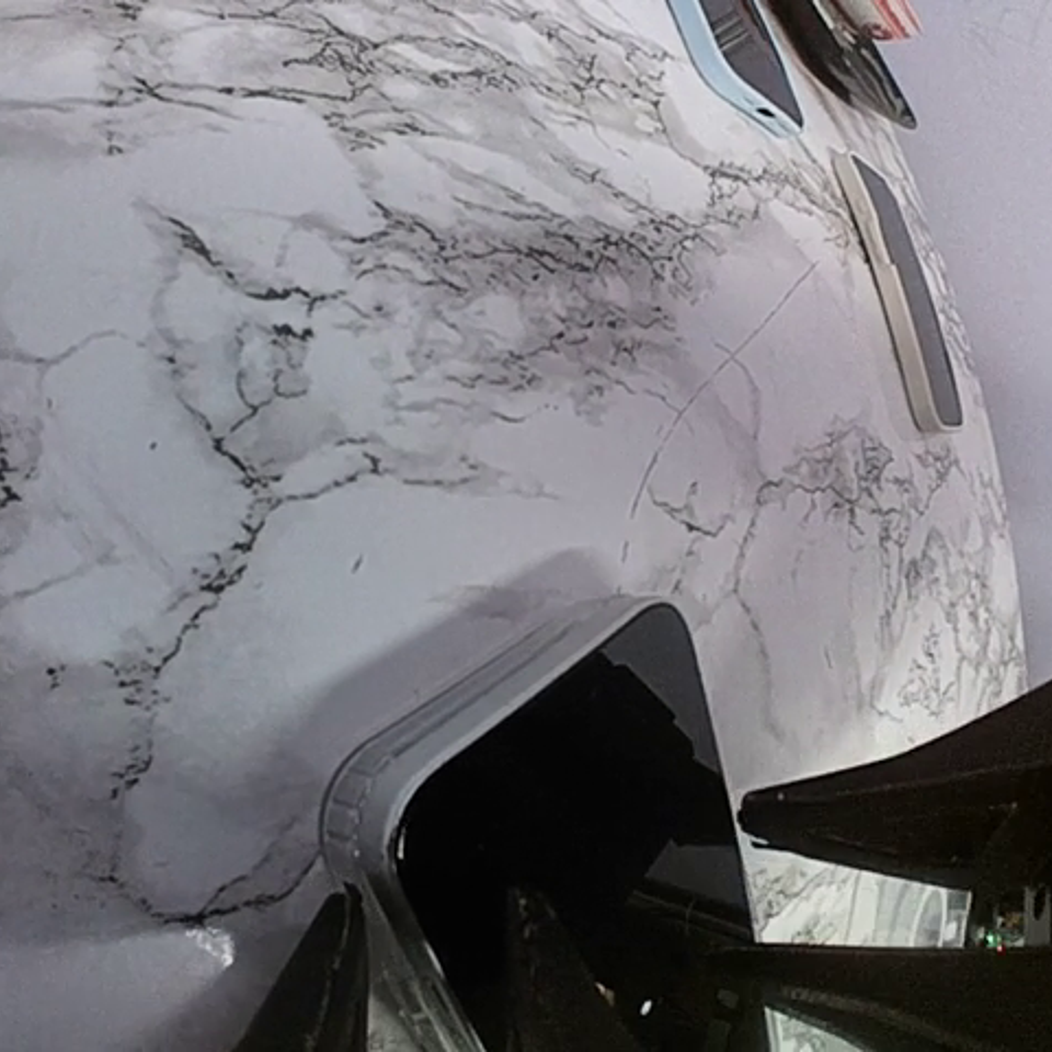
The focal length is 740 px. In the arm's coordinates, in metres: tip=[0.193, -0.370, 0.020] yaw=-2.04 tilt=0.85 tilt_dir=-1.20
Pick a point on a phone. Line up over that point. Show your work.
Phone: at (919, 338)
Where the gripper would land: (435, 926)
Gap right in the picture: about 0.296 m
Gap up in the picture: about 0.178 m
Picture right, in the arm's axes = (cos(yaw), sin(yaw)) = (cos(-2.04), sin(-2.04)) = (-0.452, -0.892)
Picture up, in the arm's axes = (-sin(yaw), cos(yaw)) = (0.892, -0.452)
Move = gap right * picture right + gap up * picture up = 0.296 * (-0.452, -0.892) + 0.178 * (0.892, -0.452) = (0.025, -0.344) m
New position = tip + move = (0.193, -0.370) + (0.025, -0.344) = (0.218, -0.714) m
Distance to move = sqrt(0.025^2 + (-0.344)^2) = 0.345 m
Lined up before the move (within 0.02 m)? 0.345 >= 0.02, so no
